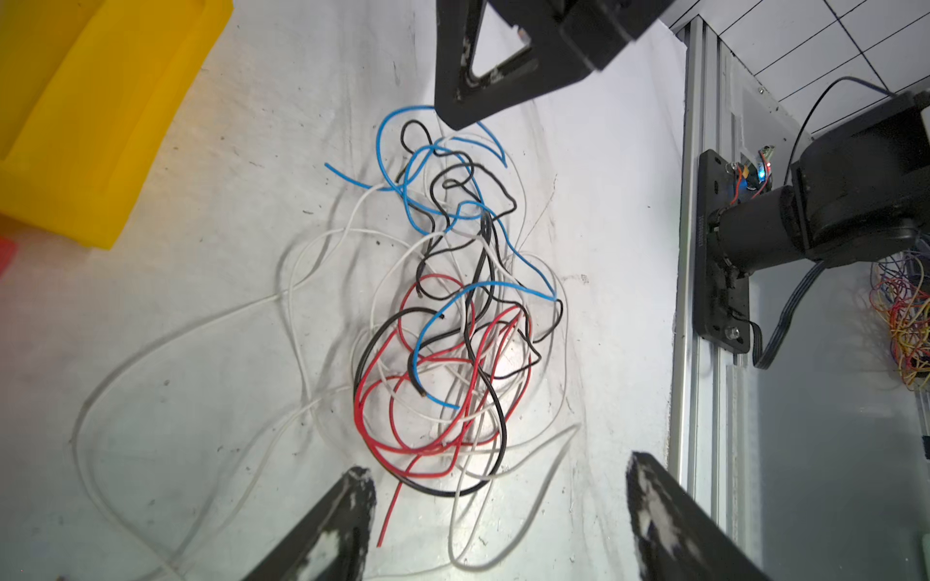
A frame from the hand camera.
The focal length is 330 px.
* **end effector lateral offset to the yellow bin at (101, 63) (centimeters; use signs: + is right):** -12
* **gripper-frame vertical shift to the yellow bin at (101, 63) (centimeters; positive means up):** 10
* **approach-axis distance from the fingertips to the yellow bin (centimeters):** 7
